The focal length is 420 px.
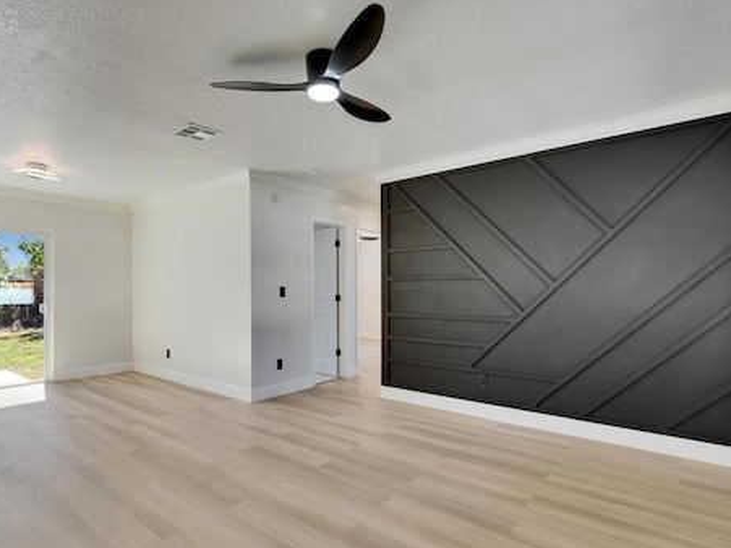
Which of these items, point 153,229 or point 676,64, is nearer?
point 676,64

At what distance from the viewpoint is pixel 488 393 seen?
4.11m

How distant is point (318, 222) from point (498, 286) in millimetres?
2546

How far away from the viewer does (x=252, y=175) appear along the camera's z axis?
4.61 m

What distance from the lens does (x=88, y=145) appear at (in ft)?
11.8

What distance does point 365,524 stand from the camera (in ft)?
7.20

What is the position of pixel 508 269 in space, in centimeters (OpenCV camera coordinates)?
(130, -3, 405)

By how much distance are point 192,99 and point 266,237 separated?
6.88 feet

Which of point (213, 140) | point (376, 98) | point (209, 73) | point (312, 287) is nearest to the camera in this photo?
point (209, 73)

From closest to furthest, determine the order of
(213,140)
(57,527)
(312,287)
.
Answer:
(57,527)
(213,140)
(312,287)

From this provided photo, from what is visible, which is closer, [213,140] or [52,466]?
[52,466]

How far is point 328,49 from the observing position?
7.51 feet

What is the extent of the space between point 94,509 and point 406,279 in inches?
136

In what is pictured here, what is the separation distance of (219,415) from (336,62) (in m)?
3.40

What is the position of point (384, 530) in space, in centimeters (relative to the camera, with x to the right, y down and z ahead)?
(9, 133, 214)

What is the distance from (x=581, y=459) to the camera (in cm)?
315

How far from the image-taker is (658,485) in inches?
109

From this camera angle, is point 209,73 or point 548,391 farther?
point 548,391

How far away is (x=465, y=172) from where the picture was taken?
4.34m

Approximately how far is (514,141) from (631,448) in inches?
106

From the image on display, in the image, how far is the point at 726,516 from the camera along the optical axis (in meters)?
2.42

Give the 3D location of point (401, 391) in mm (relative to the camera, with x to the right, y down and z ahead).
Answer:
(380, 1322, 4716)

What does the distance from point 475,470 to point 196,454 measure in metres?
2.03
